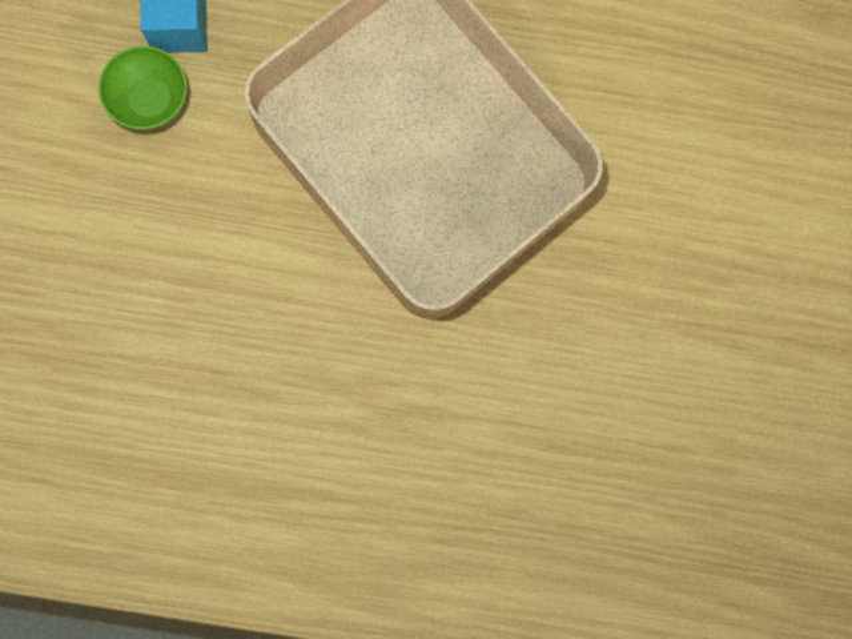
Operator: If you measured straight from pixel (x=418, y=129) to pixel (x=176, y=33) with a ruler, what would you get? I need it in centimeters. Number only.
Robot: 24.2
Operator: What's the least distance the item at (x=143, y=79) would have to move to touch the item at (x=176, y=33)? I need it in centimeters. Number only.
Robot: 0.5
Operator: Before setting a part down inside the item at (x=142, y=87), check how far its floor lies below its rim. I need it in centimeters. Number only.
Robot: 2.4
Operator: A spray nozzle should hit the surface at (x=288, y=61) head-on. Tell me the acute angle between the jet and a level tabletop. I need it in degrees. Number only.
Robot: 0
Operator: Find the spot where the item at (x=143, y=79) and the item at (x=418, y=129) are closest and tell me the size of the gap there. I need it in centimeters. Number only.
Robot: 6.0
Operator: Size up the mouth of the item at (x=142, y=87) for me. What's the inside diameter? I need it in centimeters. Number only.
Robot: 7.7
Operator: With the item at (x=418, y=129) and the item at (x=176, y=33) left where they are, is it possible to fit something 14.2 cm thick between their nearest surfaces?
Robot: no
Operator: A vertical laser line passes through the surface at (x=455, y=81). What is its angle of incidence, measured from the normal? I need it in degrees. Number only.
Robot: 0
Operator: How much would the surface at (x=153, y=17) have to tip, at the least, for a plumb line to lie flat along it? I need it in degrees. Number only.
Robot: 90
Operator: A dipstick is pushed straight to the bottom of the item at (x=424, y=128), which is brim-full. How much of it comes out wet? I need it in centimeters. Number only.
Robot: 5.6
